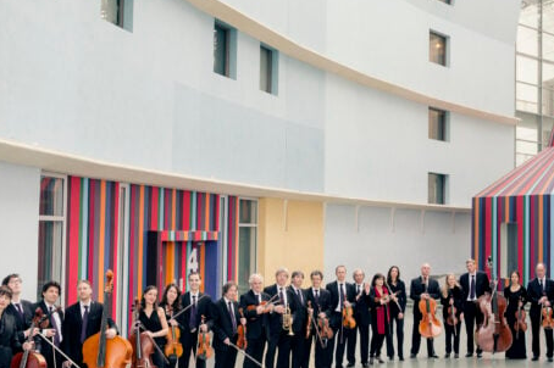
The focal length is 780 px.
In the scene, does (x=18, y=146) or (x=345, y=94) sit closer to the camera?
(x=18, y=146)

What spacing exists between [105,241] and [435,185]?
549 inches

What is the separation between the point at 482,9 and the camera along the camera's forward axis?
78.0ft

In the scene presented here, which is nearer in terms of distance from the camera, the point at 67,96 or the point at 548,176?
the point at 67,96

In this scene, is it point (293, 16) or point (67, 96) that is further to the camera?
point (293, 16)

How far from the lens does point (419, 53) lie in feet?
70.3

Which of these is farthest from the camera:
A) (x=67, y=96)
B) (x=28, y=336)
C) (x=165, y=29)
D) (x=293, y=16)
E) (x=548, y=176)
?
(x=548, y=176)

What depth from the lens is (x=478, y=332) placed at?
13344 millimetres

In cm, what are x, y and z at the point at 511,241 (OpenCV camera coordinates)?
(669, 165, 2229)

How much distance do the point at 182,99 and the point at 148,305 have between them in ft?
15.7

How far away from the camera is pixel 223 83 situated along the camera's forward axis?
46.5ft

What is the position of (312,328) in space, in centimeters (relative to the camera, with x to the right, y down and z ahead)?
(52, 211, 1133)

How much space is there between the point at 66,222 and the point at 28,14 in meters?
2.97

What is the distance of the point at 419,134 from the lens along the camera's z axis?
22199 mm

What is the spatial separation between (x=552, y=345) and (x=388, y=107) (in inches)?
352

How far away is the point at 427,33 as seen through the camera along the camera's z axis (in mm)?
21764

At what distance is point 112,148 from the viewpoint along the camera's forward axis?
10.9 meters

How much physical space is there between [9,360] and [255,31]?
30.1 ft

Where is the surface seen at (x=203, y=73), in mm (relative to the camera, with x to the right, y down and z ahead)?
(-1282, -1913, 13485)

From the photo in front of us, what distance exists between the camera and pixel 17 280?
7629 mm

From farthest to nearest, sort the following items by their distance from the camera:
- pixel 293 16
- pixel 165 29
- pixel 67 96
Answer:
pixel 293 16
pixel 165 29
pixel 67 96

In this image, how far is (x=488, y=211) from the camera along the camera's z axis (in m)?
20.8

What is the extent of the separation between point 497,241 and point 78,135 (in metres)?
13.8
